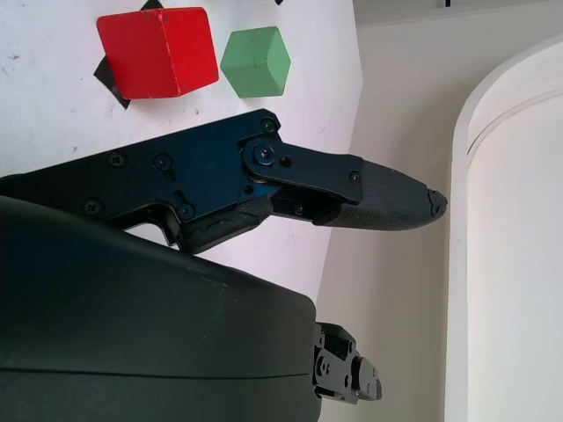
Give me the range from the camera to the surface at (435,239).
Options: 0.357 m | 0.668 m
0.668 m
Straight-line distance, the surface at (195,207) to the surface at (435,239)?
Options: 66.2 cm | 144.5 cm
66.2 cm
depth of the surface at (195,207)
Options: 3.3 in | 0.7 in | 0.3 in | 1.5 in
3.3 in
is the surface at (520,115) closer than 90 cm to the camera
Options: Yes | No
Yes
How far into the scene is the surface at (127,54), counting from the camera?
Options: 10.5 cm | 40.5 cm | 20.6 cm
20.6 cm
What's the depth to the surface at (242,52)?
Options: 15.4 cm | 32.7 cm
32.7 cm
